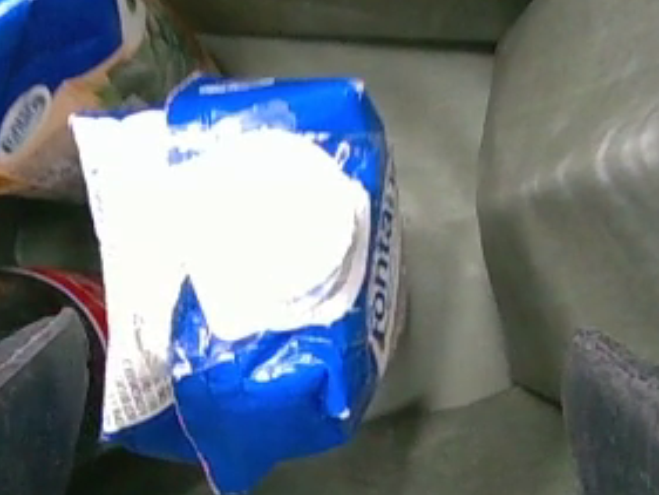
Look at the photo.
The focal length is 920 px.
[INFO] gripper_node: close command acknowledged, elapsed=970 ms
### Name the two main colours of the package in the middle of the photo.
Blue and white

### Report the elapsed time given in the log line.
970 ms

### Which of these is closer to the viewer: pixel (352,139) or pixel (559,287)? Return JSON.
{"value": "pixel (352,139)"}

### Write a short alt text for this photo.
A blue and white package lies in a grey-green bin between two dark gripper fingers.

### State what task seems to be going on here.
Picking a package from a bin

### depth of the blue carton seen at (266,263)
In centimetres, please. Return JSON.
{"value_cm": 16.1}

